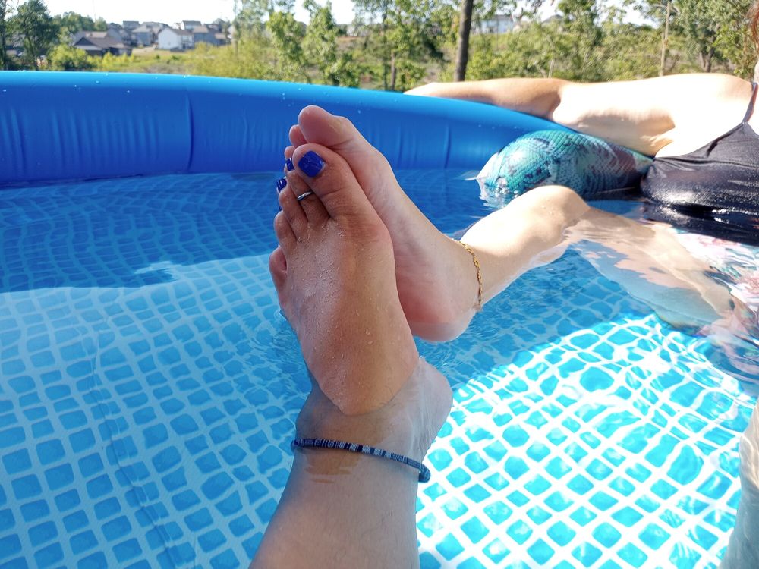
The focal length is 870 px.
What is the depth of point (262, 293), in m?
0.868
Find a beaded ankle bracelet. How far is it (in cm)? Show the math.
Position in the image: (363, 451)
Endpoints: (296, 438), (428, 469)
Size in the image = sqrt((428 - 296)**2 + (469 - 438)**2) = 136 px
True size ~ 8.7 cm
Distance = focal length * true size / size in the image = 870 * 8.7 / 136 = 55.7 cm
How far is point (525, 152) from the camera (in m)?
1.097
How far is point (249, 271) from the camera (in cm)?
91.0
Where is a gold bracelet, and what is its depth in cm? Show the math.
Position in the image: (478, 275)
Endpoints: (464, 243), (481, 309)
Size in the image = sqrt((481 - 464)**2 + (309 - 243)**2) = 68 px
True size ~ 5.9 cm
Distance = focal length * true size / size in the image = 870 * 5.9 / 68 = 75.5 cm
